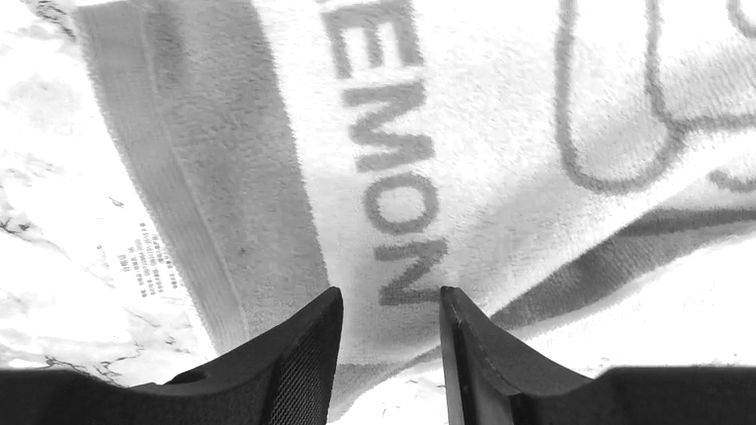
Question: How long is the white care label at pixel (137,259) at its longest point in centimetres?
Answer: 3.3 centimeters

